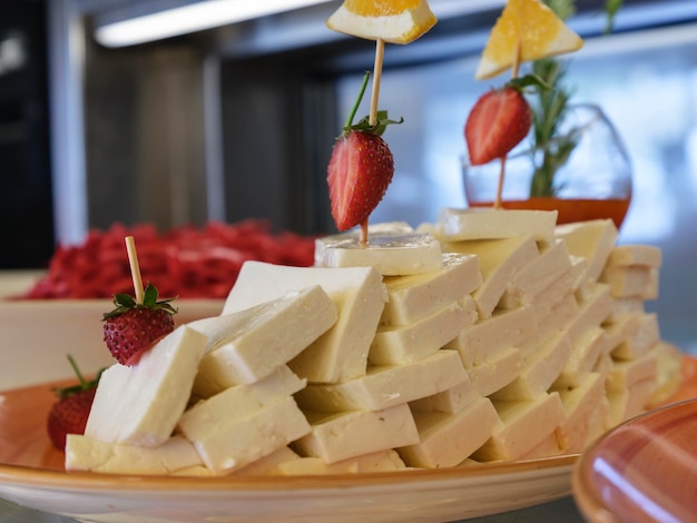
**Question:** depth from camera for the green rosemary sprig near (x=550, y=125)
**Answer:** 84.6 cm

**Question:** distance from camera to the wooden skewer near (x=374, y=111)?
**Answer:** 59.9 cm

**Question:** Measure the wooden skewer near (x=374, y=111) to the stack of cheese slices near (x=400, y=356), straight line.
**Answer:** 10.9 cm

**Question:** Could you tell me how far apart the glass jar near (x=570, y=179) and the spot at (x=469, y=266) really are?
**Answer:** 24.5 cm

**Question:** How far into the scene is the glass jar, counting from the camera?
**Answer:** 82.5 cm

